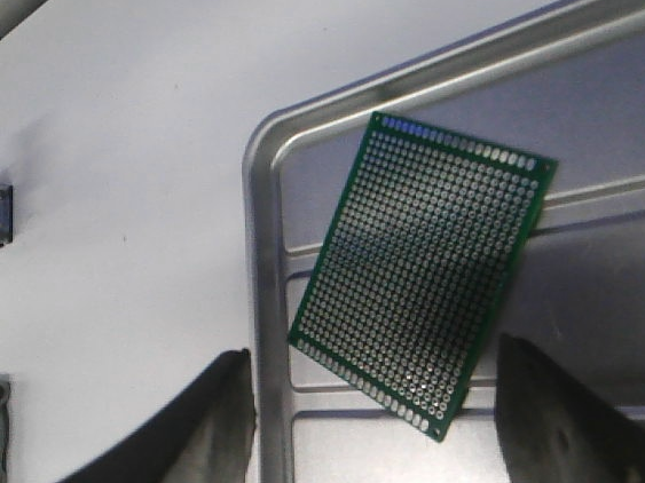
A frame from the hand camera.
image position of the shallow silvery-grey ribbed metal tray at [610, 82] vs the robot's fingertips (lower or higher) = Higher.
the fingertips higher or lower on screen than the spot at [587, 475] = Higher.
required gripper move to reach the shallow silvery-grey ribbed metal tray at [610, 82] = Right by 0.058 m, up by 0.056 m, forward by 0.047 m.
